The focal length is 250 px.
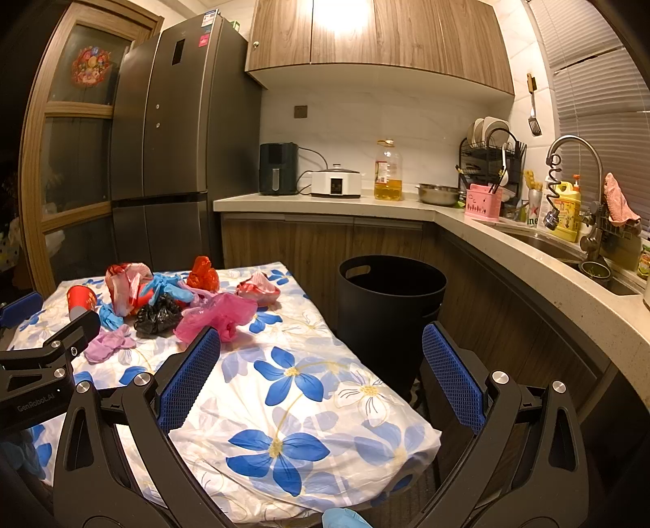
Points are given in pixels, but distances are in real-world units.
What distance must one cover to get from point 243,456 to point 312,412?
0.096 meters

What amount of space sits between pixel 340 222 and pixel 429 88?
1049 millimetres

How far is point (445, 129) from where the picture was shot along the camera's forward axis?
1.275 m

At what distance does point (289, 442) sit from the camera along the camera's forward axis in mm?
206

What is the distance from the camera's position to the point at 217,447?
0.606ft

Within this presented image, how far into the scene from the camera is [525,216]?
89.2cm

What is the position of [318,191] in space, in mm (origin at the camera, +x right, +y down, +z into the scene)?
(-18, -337, 1228)

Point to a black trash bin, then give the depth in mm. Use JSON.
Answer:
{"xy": [390, 309], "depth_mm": 383}

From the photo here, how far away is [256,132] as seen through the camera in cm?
137.5

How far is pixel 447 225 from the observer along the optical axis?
75.6cm

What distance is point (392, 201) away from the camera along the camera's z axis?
1.184 metres

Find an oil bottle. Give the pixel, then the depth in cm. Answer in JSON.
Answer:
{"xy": [388, 171], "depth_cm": 121.9}

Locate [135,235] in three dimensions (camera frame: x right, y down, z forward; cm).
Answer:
(-97.8, -12.0, 102.2)

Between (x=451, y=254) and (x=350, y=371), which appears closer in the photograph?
(x=350, y=371)

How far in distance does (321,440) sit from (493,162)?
1453mm

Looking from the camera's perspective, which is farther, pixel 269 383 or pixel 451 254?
pixel 451 254

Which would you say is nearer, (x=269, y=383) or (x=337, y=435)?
(x=337, y=435)

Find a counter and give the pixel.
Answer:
(447,211)

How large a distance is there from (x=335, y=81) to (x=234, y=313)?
1451 millimetres

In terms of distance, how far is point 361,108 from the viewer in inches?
51.85
